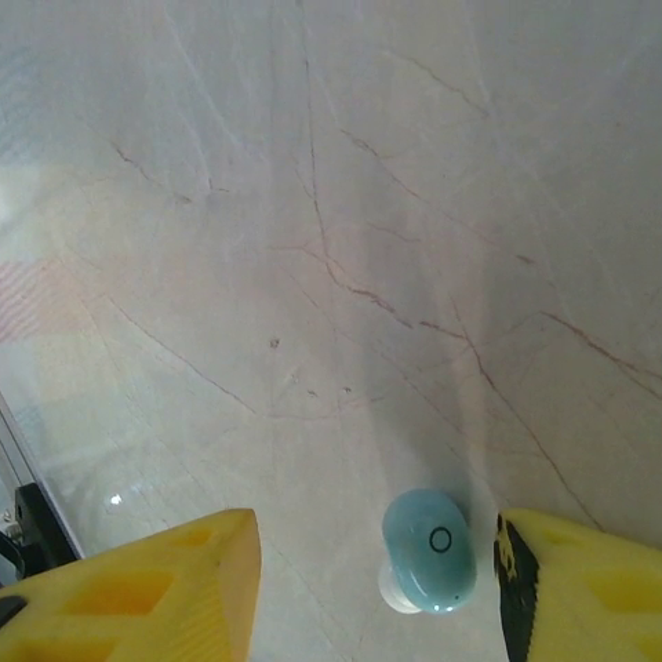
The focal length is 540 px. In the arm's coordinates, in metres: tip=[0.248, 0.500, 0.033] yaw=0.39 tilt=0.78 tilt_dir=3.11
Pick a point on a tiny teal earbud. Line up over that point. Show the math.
Tiny teal earbud: pixel (426, 575)
Going straight down, the gripper lands at: (401, 521)
Offset right in the image: about 0.007 m
Offset up in the image: about -0.007 m
Image right, in the arm's axes = (cos(yaw), sin(yaw)) = (cos(0.39), sin(0.39)) = (0.925, 0.380)
Image up, in the arm's axes = (-sin(yaw), cos(yaw)) = (-0.380, 0.925)
Move = offset right * image right + offset up * image up = 0.007 * (0.925, 0.380) + (-0.007) * (-0.380, 0.925) = (0.009, -0.004) m
New position = tip + move = (0.248, 0.500) + (0.009, -0.004) = (0.257, 0.496) m
Length of the move = sqrt(0.009^2 + (-0.004)^2) = 0.010 m
Lined up to begin with (within 0.02 m)? 0.010 < 0.02, so yes
